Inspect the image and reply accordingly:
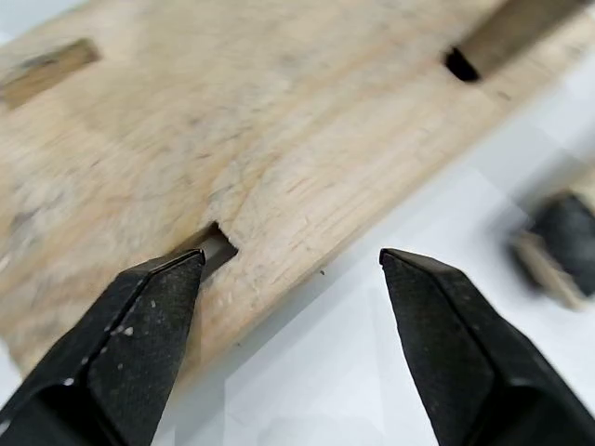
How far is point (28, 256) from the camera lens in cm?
9.4

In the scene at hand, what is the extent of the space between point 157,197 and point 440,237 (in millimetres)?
116

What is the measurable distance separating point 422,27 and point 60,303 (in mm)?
178

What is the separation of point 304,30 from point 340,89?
0.108ft

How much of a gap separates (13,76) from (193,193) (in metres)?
0.087

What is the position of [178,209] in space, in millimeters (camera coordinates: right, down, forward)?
(-42, -11, 101)

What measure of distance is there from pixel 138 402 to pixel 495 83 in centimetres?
17.0

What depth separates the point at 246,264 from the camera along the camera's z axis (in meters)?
0.100

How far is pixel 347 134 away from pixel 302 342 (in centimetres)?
8.5

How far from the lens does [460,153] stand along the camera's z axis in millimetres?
114

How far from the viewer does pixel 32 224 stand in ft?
0.314

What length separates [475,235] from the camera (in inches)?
4.90

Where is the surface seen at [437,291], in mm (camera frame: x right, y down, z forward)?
(33, 12, 66)

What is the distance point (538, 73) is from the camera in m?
0.124

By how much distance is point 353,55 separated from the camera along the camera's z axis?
12.1cm

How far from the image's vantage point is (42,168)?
0.099 m

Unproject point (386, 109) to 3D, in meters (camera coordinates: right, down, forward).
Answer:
(0.037, -0.054, 0.116)

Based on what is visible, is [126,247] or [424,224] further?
[424,224]

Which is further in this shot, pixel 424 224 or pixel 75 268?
pixel 424 224

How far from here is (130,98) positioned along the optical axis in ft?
0.361
